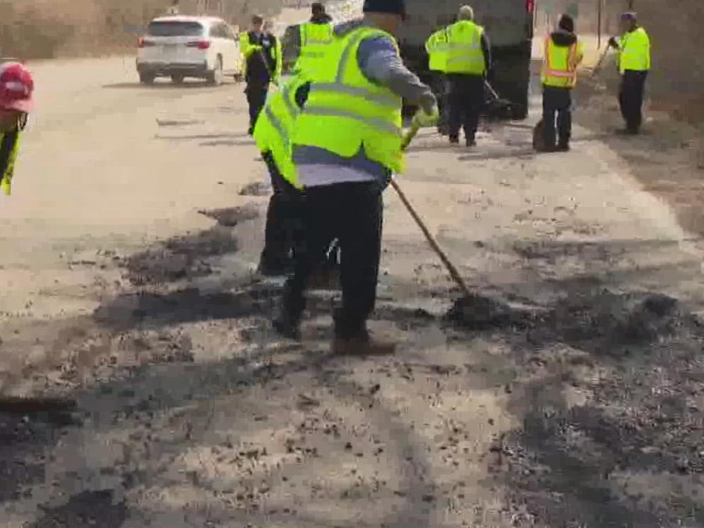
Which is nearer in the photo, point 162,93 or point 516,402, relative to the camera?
point 516,402

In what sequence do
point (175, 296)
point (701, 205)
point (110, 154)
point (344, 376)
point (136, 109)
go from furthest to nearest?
1. point (136, 109)
2. point (110, 154)
3. point (701, 205)
4. point (175, 296)
5. point (344, 376)

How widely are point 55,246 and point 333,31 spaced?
357 centimetres

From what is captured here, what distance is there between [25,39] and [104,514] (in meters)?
45.1

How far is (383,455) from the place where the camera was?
5007 mm

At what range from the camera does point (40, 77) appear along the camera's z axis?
114 feet

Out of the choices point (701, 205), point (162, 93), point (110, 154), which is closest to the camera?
point (701, 205)

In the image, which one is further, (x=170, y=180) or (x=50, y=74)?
(x=50, y=74)

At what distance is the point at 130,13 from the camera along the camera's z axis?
62.3 metres

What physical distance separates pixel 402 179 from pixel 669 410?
7892mm

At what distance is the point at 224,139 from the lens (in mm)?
17473

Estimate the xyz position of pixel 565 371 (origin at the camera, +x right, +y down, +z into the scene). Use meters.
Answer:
(1.07, 0.54, 6.33)

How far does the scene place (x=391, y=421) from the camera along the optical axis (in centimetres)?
544

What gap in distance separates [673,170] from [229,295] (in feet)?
30.2

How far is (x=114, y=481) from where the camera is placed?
4.60 m

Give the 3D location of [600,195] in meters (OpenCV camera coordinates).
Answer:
(2.51, -0.69, 12.81)

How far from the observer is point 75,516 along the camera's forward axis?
4242 millimetres

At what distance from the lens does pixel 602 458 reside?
5.07 m

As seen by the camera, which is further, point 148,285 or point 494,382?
point 148,285

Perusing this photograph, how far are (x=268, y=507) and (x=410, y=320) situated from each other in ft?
9.85

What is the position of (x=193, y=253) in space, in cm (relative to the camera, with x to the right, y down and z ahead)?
(-116, -8, 911)

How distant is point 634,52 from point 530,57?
9.43 feet

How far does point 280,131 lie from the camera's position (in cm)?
732
